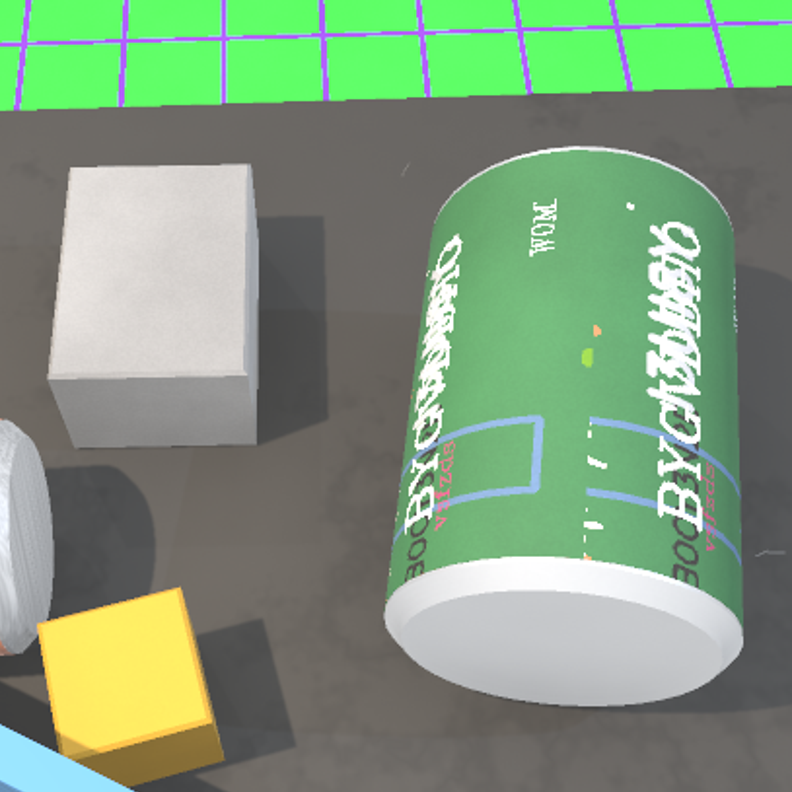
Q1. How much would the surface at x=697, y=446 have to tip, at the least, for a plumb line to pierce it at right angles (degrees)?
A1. 35 degrees.

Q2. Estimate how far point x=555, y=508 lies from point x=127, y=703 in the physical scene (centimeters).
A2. 9.8 centimeters.

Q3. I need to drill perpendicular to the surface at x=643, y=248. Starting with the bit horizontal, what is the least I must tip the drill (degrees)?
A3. 77 degrees.

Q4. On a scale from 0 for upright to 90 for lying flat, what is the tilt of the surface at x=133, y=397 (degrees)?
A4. 0 degrees.

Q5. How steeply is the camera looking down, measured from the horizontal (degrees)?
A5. 58 degrees.

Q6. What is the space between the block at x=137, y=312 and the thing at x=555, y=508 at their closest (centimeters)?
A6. 3.9 centimeters.

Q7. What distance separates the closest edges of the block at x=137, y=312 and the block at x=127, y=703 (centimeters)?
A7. 5.2 centimeters.

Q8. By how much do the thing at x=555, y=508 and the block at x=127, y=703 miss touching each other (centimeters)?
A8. 4.1 centimeters.

